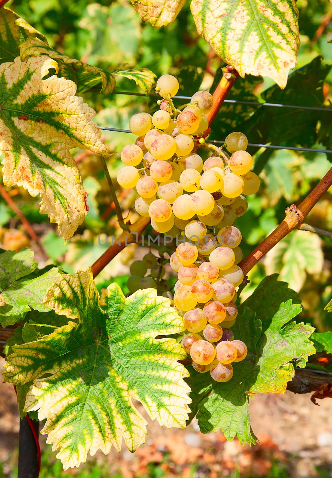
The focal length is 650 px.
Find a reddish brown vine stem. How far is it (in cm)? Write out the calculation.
Location: (145, 221)
Edges: (95, 276), (236, 72)
Apparent span = √((236 - 95)² + (276 - 72)²) = 248 px
True span ≈ 17.9 cm
Distance from the camera = focal length × true span / apparent span = 650 × 17.9 / 248 = 46.9 cm
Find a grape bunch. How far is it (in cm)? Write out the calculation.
Location: (193, 218)
Edges: (169, 74), (224, 380)
Apparent span = √((224 - 169)² + (380 - 74)²) = 311 px
True span ≈ 20.0 cm
Distance from the camera = focal length × true span / apparent span = 650 × 20.0 / 311 = 41.8 cm
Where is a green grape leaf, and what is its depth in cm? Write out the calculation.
Location: (102, 368)
Edges: (63, 466), (138, 291)
Apparent span = √((138 - 63)² + (466 - 291)²) = 190 px
True span ≈ 11.9 cm
Distance from the camera = focal length × true span / apparent span = 650 × 11.9 / 190 = 40.7 cm
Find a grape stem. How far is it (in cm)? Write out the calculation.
Location: (114, 196)
Edges: (102, 156), (125, 230)
Apparent span = √((125 - 102)² + (230 - 156)²) = 77 px
True span ≈ 5.7 cm
Distance from the camera = focal length × true span / apparent span = 650 × 5.7 / 77 = 48.1 cm
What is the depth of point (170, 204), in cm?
42.2
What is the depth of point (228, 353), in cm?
40.4
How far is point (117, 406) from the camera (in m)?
0.408
